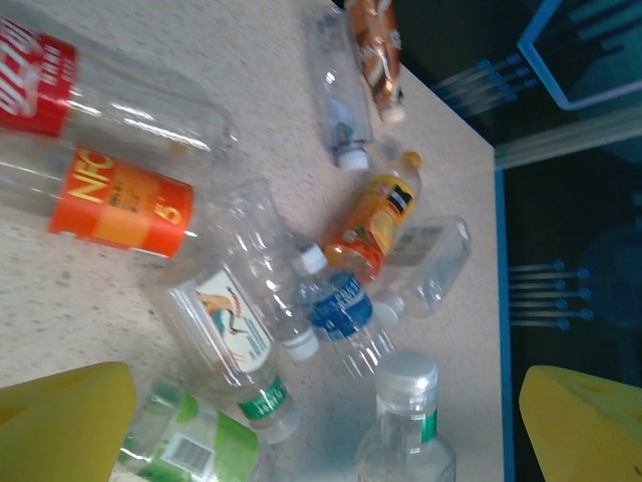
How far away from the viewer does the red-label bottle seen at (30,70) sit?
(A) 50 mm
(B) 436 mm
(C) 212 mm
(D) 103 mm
(C)
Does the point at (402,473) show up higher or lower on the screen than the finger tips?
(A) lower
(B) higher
(A)
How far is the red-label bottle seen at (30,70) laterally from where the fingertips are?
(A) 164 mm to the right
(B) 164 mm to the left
(B)
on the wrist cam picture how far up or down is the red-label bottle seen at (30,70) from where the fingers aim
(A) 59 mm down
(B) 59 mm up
(B)
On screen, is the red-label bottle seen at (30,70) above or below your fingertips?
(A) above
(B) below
(A)
